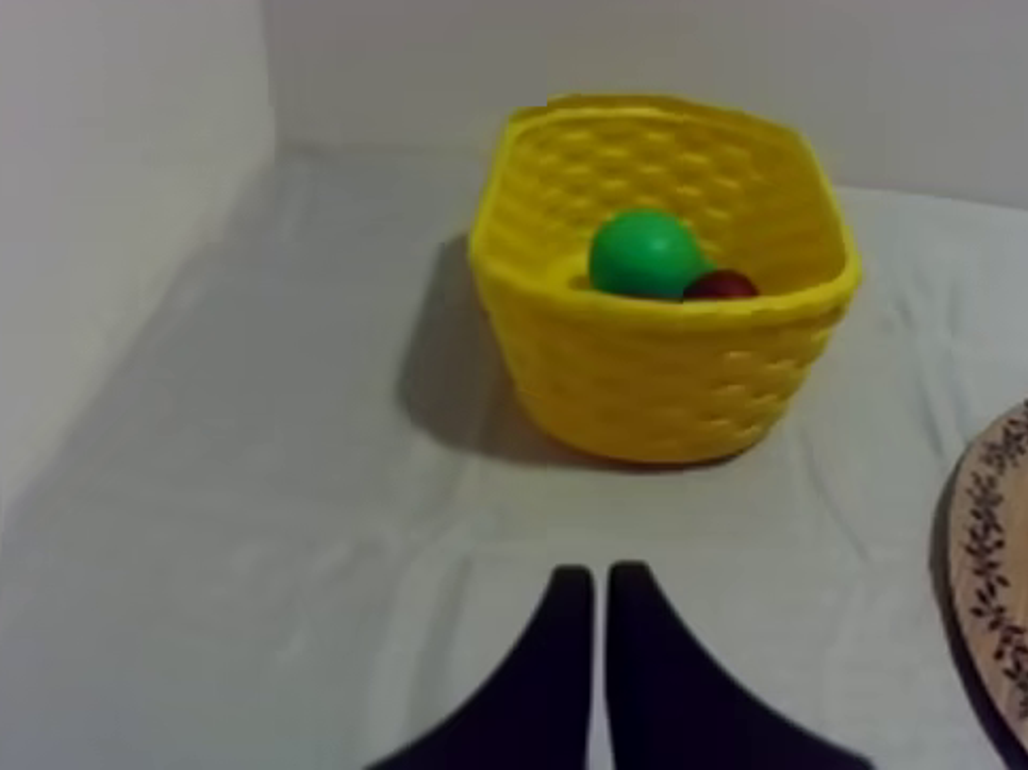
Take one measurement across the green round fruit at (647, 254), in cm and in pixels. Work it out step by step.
Real size: about 6.4 cm
Endpoints: (590, 254), (703, 254)
Size in pixels = 703 - 590 = 113 px
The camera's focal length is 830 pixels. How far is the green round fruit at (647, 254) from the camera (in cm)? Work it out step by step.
Distance = focal length * real size / size in pixels = 830 * 6.4 / 113 = 47.0 cm
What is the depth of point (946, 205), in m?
0.627
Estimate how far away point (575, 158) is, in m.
0.516
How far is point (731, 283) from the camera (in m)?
0.438
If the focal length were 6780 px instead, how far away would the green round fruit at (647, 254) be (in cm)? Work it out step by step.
Distance = focal length * real size / size in pixels = 6780 * 6.4 / 113 = 384.0 cm
